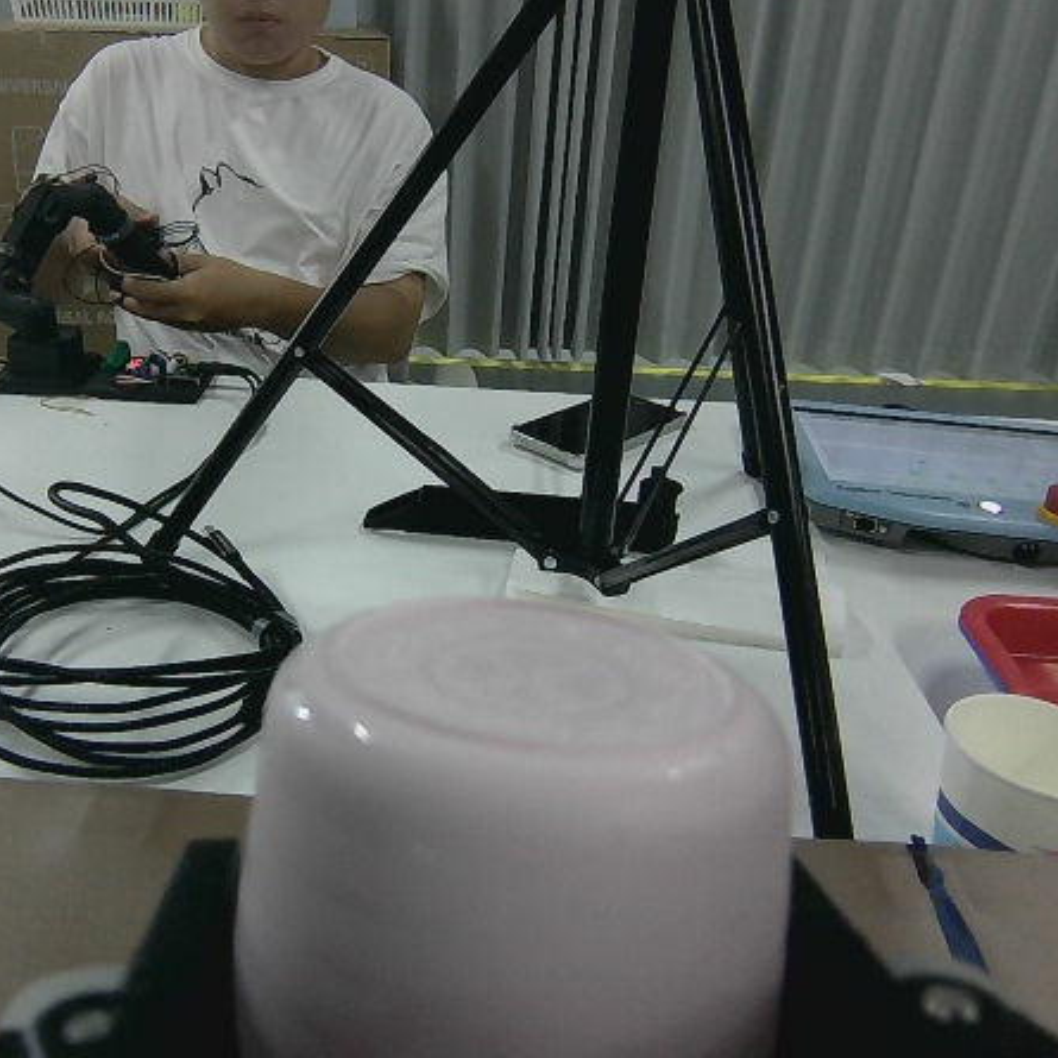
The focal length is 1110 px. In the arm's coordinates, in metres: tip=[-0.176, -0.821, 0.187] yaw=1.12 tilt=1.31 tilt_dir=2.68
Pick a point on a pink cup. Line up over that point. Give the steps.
Pink cup: at (512, 833)
Going straight down, the gripper lands at: (478, 885)
Offset right in the picture ≈ -0.002 m
Offset up in the picture ≈ -0.046 m (measured parallel to the ground, though from here the point appears above the landing spot)
Picture right, in the arm's axes = (cos(yaw), sin(yaw)) = (cos(1.12), sin(1.12)) = (0.436, 0.900)
Picture up, in the arm's axes = (-sin(yaw), cos(yaw)) = (-0.900, 0.436)
Move = offset right × picture right + offset up × picture up = -0.002 × (0.436, 0.900) + (-0.046) × (-0.900, 0.436) = (0.041, -0.022) m
Goal = tip + move = (-0.176, -0.821) + (0.041, -0.022) = (-0.135, -0.843) m
Distance to move = √(0.041² + (-0.022)²) = 0.047 m
Already lined up (within 0.02 m)? 0.047 ≥ 0.02, so no
